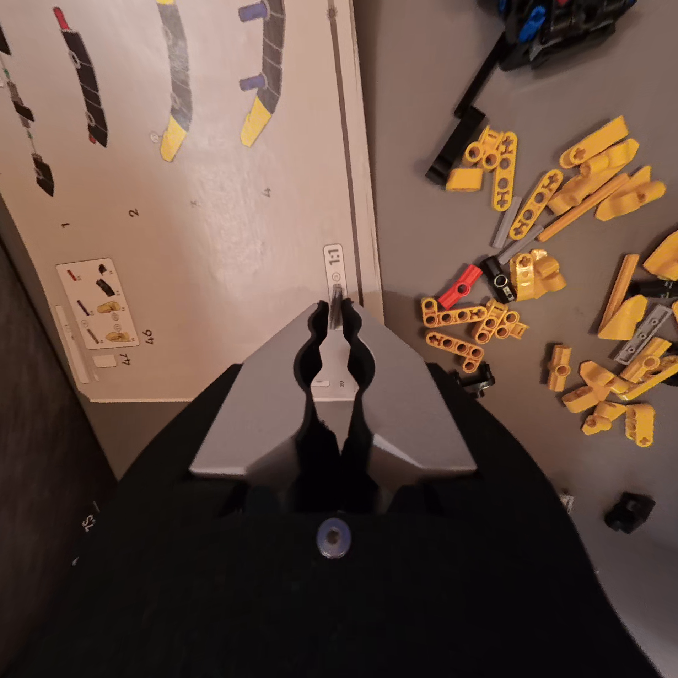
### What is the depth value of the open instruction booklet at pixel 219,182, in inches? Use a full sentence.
The open instruction booklet at pixel 219,182 has a depth from the camera of 5.7 in.

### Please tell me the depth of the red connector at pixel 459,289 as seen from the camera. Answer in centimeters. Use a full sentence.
Relative to the camera, the red connector at pixel 459,289 sits at a depth of 14.8 cm.

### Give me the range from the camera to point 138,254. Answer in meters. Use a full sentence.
From where the picture was taken, point 138,254 is about 0.162 m away.

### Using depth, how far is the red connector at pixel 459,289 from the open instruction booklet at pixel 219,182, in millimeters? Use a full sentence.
In the real scene, the red connector at pixel 459,289 and the open instruction booklet at pixel 219,182 are separated by 134 mm, point to point.

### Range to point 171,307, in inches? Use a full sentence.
Looking through the camera, point 171,307 is about 6.7 in away.

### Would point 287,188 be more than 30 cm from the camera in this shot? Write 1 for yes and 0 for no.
0

